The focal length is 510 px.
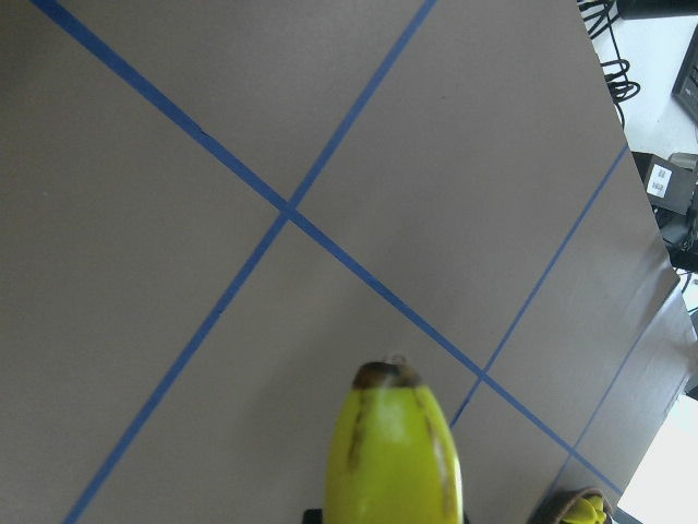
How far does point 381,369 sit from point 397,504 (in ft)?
0.103

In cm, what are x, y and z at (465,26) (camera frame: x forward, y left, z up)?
(48.7, -11.2, 22.9)

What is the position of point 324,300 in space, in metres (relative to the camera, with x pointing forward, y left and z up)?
(0.484, 0.023, -0.035)

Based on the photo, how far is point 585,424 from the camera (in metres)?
0.942

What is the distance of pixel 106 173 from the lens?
0.339m

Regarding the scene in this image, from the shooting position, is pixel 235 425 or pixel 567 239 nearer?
pixel 235 425

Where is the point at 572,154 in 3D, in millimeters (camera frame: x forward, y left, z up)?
(658, -290, 142)

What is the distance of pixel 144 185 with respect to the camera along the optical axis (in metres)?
0.356

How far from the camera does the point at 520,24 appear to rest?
1.741ft

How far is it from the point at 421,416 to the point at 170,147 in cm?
30.2

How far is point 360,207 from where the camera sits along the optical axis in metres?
0.477

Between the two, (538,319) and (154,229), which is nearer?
(154,229)

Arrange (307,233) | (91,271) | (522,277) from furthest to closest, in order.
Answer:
1. (522,277)
2. (307,233)
3. (91,271)

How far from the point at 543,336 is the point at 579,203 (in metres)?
0.201

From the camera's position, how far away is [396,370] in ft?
0.417

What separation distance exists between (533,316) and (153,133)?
0.568 meters

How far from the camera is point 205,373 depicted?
1.411 feet

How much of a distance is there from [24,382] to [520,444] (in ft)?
2.338

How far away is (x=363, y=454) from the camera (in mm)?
117

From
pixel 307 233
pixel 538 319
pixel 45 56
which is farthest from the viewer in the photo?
pixel 538 319

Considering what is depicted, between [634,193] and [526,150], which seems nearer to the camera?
[526,150]

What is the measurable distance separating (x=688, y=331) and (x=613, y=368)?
13.34 inches

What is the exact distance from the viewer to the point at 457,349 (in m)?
0.635
